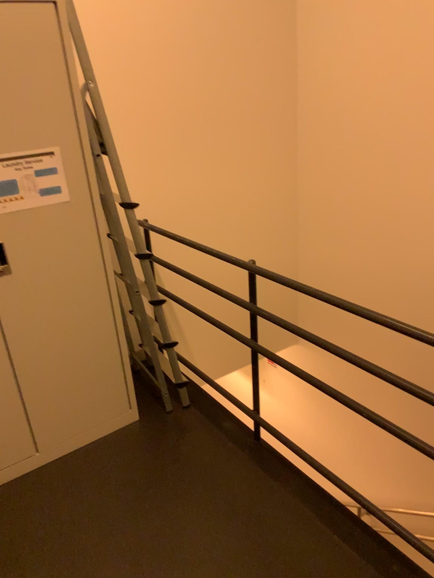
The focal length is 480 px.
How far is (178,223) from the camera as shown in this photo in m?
2.91

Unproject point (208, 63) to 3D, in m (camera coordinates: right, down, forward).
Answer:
(-0.05, -1.23, 2.70)

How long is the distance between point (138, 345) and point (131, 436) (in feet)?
1.48

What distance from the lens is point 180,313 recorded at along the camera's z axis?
3.10 m

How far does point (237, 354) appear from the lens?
3.58m

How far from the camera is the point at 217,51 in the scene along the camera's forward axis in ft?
8.89

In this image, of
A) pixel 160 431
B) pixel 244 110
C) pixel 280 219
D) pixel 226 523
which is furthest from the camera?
pixel 280 219

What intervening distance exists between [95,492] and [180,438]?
18.2 inches

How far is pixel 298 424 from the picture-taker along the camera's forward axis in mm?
3994

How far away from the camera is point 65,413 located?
2207 mm

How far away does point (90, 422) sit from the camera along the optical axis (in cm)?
230

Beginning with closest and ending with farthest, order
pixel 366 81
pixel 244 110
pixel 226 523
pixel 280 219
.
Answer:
pixel 226 523
pixel 366 81
pixel 244 110
pixel 280 219

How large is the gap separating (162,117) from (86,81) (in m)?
0.80

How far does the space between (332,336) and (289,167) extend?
1.20 metres

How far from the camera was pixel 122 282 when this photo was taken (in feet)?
7.96

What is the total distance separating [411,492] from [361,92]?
257 centimetres

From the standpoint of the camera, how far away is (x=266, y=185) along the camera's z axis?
3.20 m

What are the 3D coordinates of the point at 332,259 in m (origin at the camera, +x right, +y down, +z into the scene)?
(0.78, -0.15, 3.22)

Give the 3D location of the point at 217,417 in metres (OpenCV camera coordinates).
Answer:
(0.01, 0.68, 2.42)

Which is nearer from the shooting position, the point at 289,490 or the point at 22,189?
the point at 22,189

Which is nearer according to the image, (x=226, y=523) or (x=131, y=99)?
(x=226, y=523)

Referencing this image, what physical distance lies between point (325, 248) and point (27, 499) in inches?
89.6

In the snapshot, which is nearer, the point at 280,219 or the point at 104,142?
the point at 104,142
